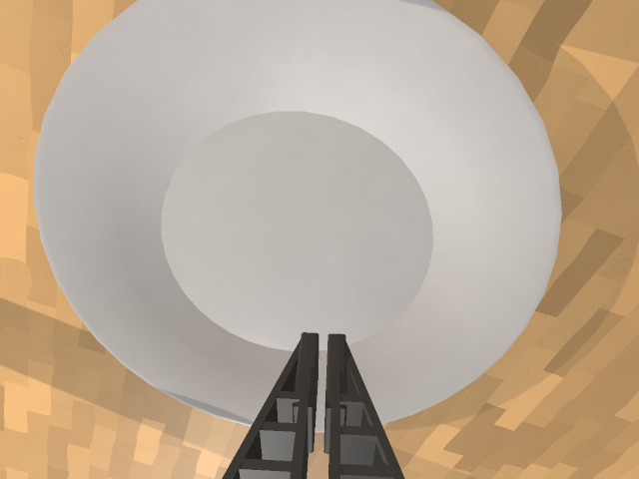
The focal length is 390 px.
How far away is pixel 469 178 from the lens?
0.176 meters

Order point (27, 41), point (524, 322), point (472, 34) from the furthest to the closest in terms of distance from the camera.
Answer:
point (524, 322) → point (27, 41) → point (472, 34)

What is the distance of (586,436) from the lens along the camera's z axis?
26.7 centimetres

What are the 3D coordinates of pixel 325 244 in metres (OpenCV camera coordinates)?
(0.003, 0.003, 0.204)

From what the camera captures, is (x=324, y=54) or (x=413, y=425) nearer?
(x=324, y=54)

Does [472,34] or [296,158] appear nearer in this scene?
[472,34]

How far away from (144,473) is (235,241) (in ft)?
0.780

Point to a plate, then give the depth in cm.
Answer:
(297, 198), 19.2 cm

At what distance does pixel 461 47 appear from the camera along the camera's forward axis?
0.144 m

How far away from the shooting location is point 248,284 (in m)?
0.218

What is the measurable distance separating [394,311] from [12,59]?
0.722ft

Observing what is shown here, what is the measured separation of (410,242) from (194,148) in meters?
0.115

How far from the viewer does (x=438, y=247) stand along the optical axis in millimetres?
200

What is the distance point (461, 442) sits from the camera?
0.277 m

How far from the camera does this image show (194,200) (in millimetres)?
196

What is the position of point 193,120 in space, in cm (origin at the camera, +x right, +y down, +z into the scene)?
(-5.6, -5.3, 17.4)

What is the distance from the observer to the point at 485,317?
206 mm

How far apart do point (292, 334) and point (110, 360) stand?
0.125 meters
